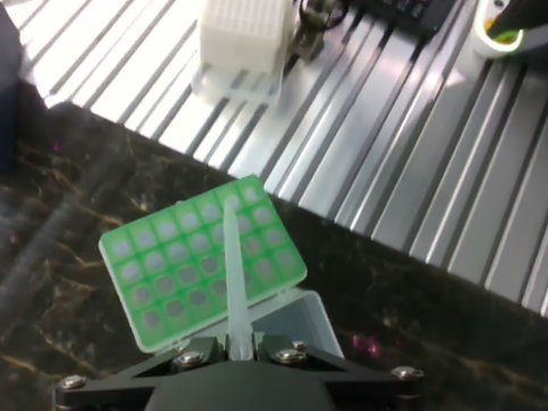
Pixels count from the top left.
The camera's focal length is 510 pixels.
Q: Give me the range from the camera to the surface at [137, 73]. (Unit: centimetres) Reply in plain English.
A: In this image, the depth of the surface at [137, 73] is roughly 55.6 cm.
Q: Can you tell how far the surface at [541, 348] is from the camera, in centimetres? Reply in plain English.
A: The surface at [541, 348] lies at roughly 50.1 cm from the camera.
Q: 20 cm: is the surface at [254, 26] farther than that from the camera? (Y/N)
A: Y.
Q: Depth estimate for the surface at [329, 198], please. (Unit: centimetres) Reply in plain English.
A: The surface at [329, 198] is at a depth of 52.9 cm.
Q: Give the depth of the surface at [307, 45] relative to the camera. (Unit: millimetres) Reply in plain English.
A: Looking through the camera, the surface at [307, 45] is about 589 mm away.
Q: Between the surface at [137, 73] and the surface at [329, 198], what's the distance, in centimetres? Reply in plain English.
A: Straight-line distance, the surface at [137, 73] to the surface at [329, 198]: 24.8 cm.
